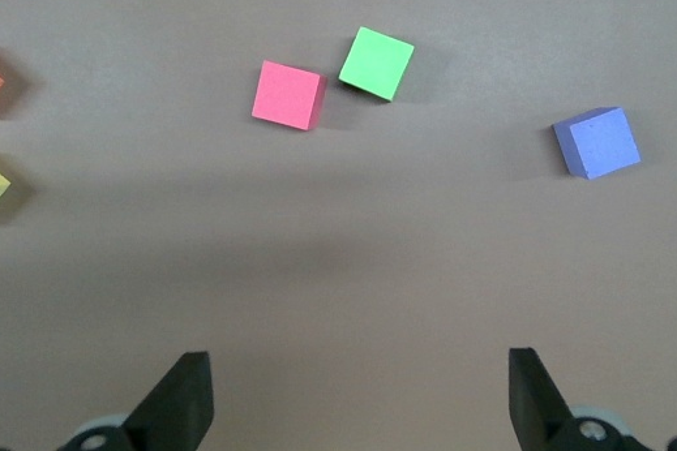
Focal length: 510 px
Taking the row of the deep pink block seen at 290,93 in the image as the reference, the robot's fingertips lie below it.
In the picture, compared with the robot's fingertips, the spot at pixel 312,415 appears lower.
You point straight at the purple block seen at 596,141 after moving 22.4 centimetres right and 5.0 centimetres up.
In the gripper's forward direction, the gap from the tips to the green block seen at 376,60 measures 37.0 centimetres.
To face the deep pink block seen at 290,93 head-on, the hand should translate 9.4 centimetres left and 10.0 centimetres up.
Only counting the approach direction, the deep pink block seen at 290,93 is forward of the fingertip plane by 37.2 centimetres.
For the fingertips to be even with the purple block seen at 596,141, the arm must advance 36.8 centimetres.
